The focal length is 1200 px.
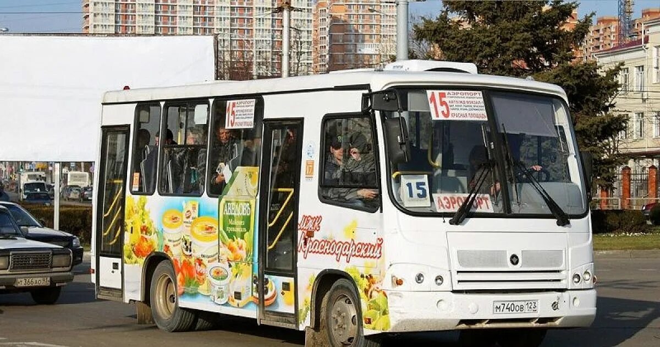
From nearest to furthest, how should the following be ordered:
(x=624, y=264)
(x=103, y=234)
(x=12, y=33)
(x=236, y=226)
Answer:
(x=236, y=226), (x=103, y=234), (x=624, y=264), (x=12, y=33)

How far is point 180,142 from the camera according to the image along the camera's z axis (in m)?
14.4

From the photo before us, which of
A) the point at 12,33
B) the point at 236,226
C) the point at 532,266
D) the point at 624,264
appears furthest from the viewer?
the point at 12,33

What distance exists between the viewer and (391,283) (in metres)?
10.6

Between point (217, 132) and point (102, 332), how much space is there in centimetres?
290

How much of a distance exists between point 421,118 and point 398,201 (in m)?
0.88

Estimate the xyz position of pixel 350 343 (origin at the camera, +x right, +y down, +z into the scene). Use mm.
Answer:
(188, 1591, 11234)

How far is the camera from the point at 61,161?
1444 inches

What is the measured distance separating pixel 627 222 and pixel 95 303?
25.9 metres

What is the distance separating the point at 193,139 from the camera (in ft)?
46.6

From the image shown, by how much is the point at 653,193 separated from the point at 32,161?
34903 millimetres

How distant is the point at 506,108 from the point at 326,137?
1764 millimetres

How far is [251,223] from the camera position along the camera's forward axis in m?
12.7

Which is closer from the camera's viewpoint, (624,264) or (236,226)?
(236,226)

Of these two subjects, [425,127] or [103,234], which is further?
[103,234]

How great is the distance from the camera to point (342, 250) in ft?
37.1

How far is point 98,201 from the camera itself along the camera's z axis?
52.1 feet

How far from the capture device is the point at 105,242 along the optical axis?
51.4 ft

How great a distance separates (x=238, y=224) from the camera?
509 inches

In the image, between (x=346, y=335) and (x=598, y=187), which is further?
(x=598, y=187)

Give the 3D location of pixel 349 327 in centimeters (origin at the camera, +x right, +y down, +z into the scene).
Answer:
(18, 144, 1123)

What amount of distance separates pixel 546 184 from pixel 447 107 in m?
1.25

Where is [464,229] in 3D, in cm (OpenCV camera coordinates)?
(121, 50, 1079)
